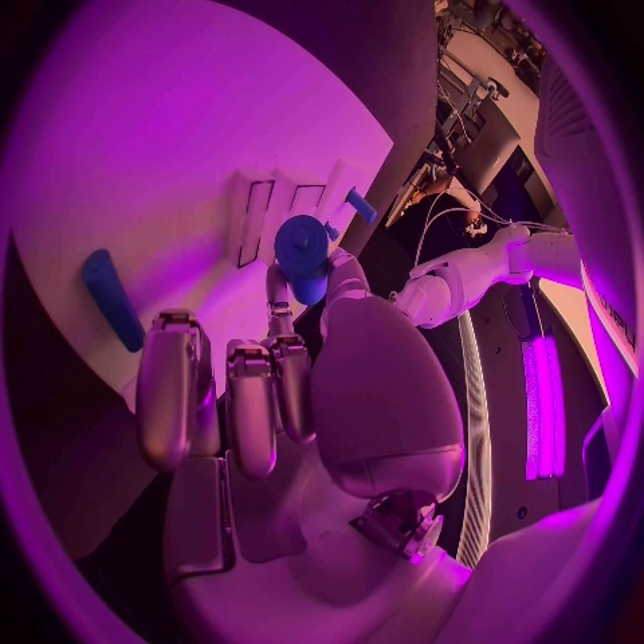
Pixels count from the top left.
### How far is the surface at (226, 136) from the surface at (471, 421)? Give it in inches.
97.6 in.

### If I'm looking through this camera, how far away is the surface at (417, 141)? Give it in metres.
0.336 m.

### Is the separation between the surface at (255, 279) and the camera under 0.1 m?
No.

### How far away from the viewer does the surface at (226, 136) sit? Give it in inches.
2.5 in.

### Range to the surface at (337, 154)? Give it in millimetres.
146 mm.

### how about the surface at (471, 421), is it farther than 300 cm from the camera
No.

